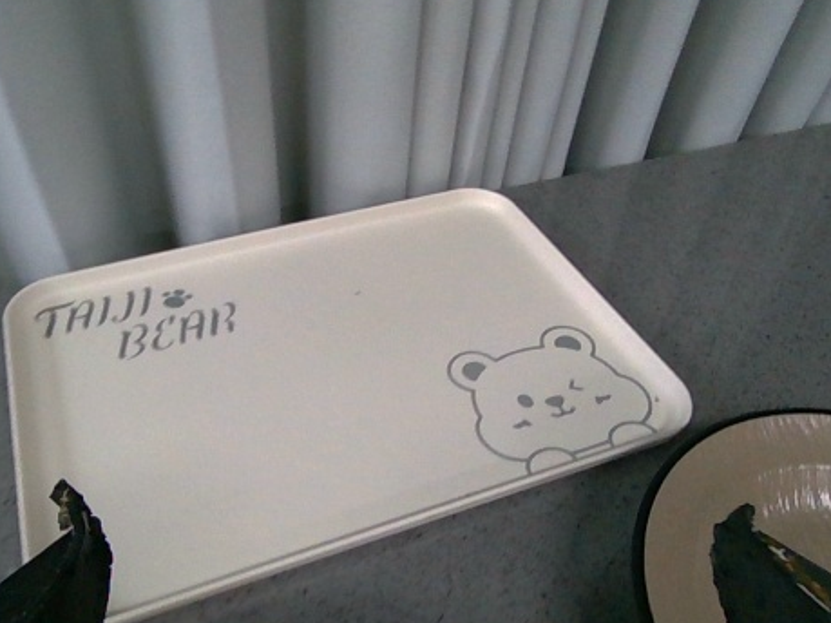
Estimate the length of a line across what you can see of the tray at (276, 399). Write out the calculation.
Actual size ~ 39.1 cm
Edge pixels: (16, 474), (586, 283)
Apparent size = sqrt((586 - 16)**2 + (474 - 283)**2) = 601 px
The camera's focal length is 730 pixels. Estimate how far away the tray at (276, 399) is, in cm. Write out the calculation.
Depth = focal length * actual size / apparent size = 730 * 39.1 / 601 = 47.5 cm
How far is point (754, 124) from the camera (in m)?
0.693
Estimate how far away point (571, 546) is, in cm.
37.2
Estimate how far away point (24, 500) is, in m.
0.381
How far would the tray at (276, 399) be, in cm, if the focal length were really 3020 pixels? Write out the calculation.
Depth = focal length * actual size / apparent size = 3020 * 39.1 / 601 = 196.5 cm
